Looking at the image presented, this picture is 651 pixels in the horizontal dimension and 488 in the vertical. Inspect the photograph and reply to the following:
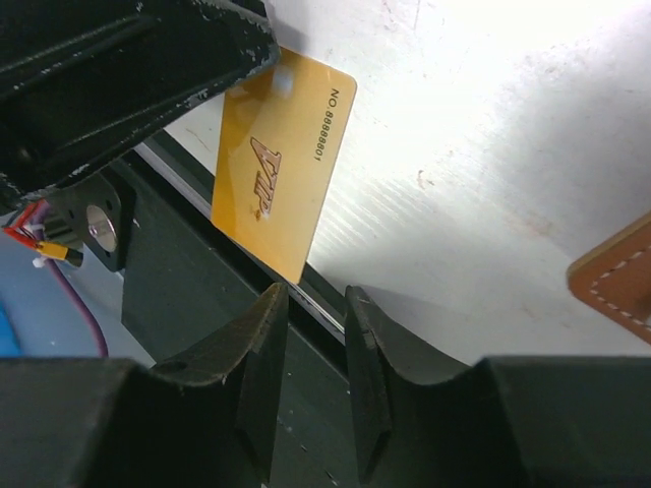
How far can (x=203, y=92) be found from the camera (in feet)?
0.377

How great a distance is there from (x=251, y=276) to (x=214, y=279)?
0.026 meters

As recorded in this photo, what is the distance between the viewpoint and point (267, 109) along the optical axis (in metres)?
0.145

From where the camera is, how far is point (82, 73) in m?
0.100

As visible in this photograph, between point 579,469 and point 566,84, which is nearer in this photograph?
point 579,469

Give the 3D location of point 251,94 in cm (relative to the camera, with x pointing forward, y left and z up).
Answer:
(14.6, 2.6, 5.4)

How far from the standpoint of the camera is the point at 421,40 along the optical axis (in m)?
0.105

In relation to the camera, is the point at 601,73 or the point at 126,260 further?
the point at 126,260

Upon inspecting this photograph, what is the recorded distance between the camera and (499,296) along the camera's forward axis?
0.389 ft

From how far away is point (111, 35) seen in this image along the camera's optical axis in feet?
0.322

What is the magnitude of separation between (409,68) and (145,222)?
171 millimetres

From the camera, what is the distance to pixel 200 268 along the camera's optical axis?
0.207 meters

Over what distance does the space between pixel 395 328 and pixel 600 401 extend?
6.9 centimetres

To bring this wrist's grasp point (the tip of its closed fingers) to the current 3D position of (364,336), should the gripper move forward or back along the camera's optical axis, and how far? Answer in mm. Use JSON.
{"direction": "back", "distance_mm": 55}

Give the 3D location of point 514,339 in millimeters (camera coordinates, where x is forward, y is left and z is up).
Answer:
(121, -58, -29)

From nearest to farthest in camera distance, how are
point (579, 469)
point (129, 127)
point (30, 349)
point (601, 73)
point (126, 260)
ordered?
1. point (579, 469)
2. point (601, 73)
3. point (129, 127)
4. point (126, 260)
5. point (30, 349)

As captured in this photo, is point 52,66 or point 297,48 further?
point 297,48

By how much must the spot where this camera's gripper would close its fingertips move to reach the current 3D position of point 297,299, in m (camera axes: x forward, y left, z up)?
(0.025, 0.008, -0.006)

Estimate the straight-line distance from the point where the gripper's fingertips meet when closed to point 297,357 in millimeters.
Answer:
51

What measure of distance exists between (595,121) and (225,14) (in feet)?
0.314

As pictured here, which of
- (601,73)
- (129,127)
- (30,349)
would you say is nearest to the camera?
(601,73)

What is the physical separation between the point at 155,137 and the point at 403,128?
13.2 centimetres

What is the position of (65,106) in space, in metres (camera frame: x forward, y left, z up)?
(0.102, 0.066, 0.035)

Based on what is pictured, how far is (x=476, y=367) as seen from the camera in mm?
36

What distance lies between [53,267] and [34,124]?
28.0 centimetres

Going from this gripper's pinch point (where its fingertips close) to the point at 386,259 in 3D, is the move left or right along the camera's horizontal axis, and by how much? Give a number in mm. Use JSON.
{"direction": "right", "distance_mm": 24}

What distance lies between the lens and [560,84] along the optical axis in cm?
9.1
